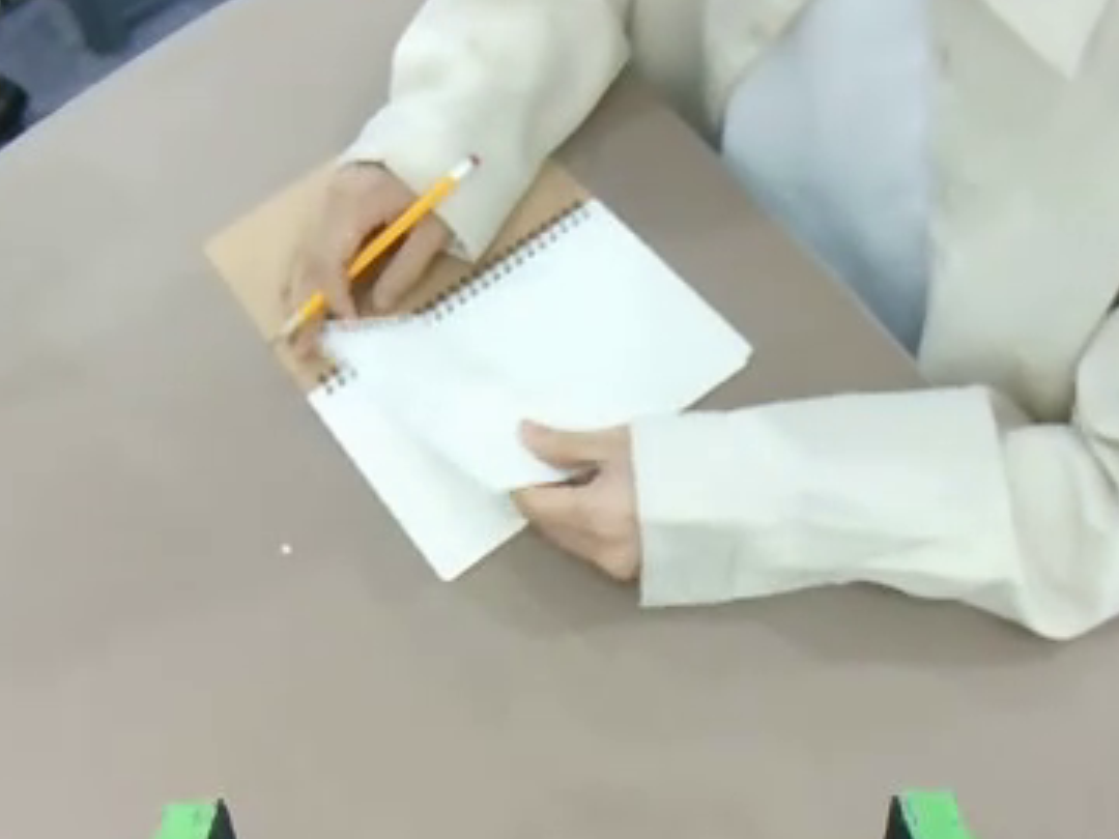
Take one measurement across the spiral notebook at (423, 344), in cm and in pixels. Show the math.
Real span ≈ 20.9 cm
Edge pixels: (321, 419), (607, 210)
Apparent span = sqrt((607 - 321)^2 + (419 - 210)^2) = 354 px
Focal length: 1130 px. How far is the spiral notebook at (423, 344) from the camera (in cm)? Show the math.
Depth = focal length * real span / apparent span = 1130 * 20.9 / 354 = 66.7 cm
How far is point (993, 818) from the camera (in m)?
0.55
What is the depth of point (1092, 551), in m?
0.53
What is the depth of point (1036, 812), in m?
0.55
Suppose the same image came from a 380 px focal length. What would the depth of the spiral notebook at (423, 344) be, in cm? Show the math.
Depth = focal length * real span / apparent span = 380 * 20.9 / 354 = 22.4 cm
